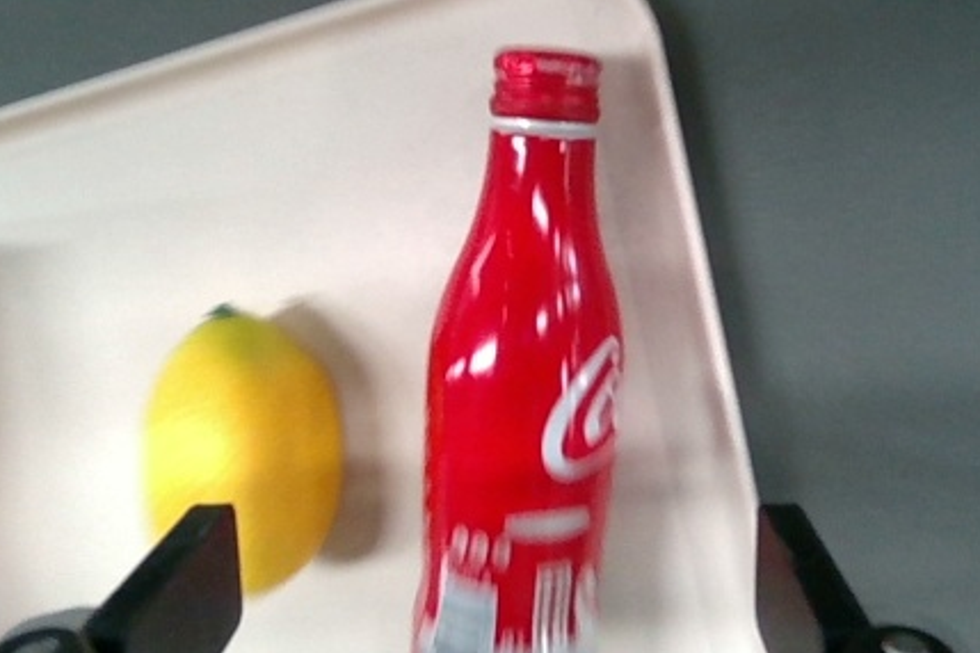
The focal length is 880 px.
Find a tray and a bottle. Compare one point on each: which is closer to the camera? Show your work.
Tray: at (282, 170), depth ≈ 28.9 cm
Bottle: at (524, 371), depth ≈ 22.1 cm
Compare the depths: 22.1 < 28.9
Closer: bottle
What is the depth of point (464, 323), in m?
0.227
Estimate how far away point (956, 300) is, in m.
0.243
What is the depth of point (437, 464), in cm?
23.3
